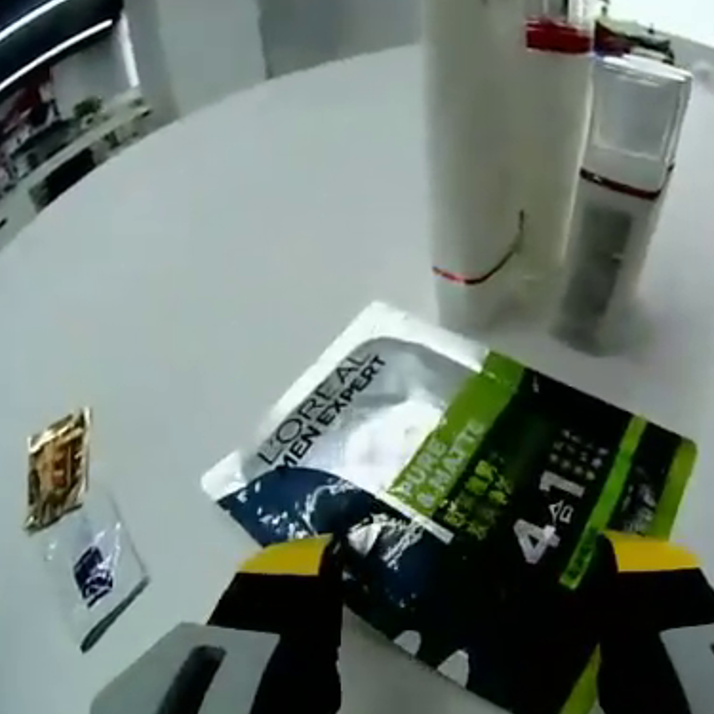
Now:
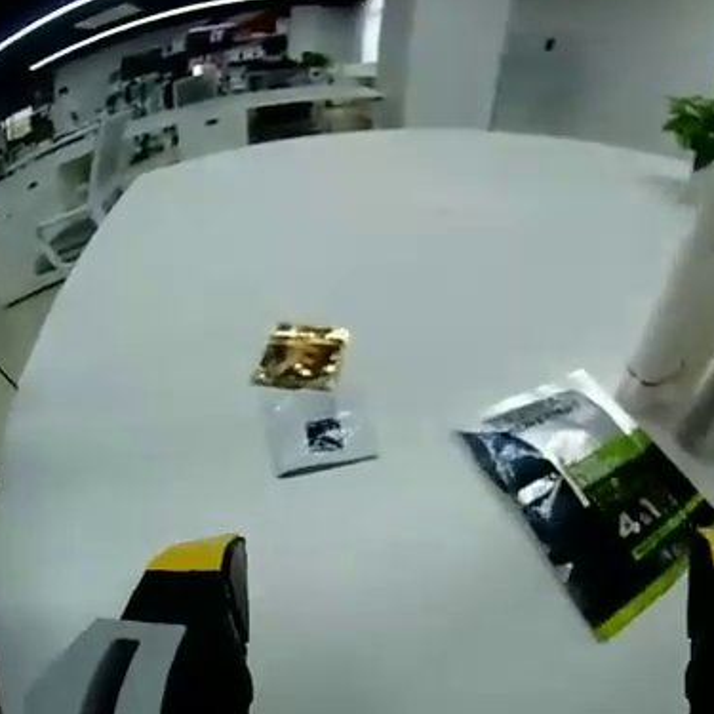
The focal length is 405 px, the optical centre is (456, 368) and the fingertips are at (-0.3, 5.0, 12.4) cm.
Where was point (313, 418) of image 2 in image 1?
[76, 557]
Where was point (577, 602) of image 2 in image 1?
[502, 704]
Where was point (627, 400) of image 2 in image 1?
[458, 317]
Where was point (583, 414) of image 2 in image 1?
[396, 372]
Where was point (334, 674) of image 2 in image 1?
out of view
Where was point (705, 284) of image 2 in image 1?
[496, 75]
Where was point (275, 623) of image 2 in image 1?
out of view
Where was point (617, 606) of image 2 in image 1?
[573, 677]
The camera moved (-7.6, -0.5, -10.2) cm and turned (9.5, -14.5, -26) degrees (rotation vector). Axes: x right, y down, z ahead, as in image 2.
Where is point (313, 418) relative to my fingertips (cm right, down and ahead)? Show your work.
In image 1: (76, 557)
Lens distortion: too large to triangulate
Depth by eye ~ 24.3 cm
Right of the camera ~ -9.1 cm
Down from the camera ~ 3.2 cm
Offset = (right, down, depth) - fingertips = (-9.1, 3.2, 24.3) - (-0.3, 5.0, 12.4) = (-8.8, -1.8, 11.9) cm
Is that point where the fingertips would close? no
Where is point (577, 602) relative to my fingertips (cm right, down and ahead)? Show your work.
In image 1: (502, 704)
Lens distortion: too large to triangulate
Depth by eye ~ 17.3 cm
Right of the camera ~ 6.1 cm
Down from the camera ~ 11.8 cm
Offset = (right, down, depth) - fingertips = (6.1, 11.8, 17.3) - (-0.3, 5.0, 12.4) = (6.4, 6.8, 4.9) cm
Is that point where the fingertips would close? no
